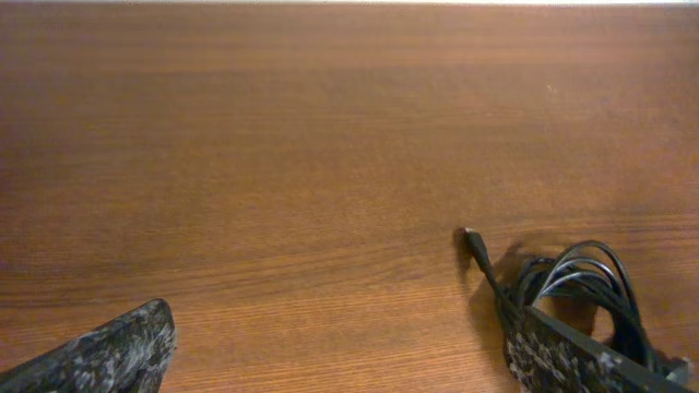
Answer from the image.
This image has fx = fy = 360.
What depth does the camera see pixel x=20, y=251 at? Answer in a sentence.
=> Pixel x=20, y=251 appears at a camera distance of 11.2 inches.
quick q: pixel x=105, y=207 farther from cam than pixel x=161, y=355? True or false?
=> True
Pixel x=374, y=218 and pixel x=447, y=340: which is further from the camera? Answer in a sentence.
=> Out of pixel x=374, y=218 and pixel x=447, y=340, the one further from the camera is pixel x=374, y=218.
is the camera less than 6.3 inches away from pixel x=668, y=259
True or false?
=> False
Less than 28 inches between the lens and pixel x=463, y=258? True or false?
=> True
